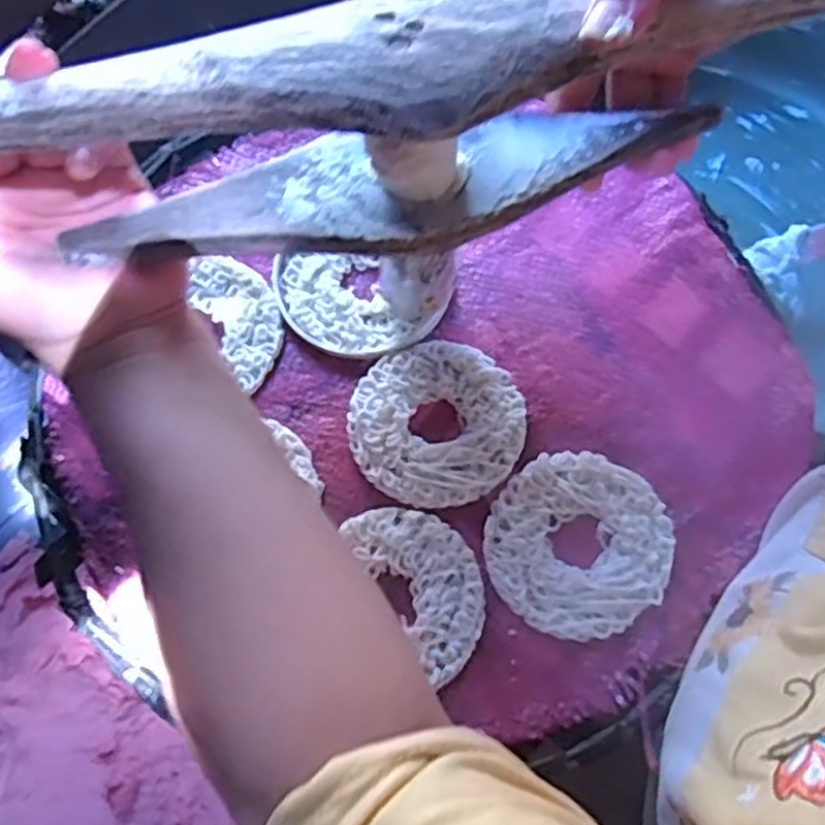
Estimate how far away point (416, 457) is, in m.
0.361
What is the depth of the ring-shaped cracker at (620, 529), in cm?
34.5
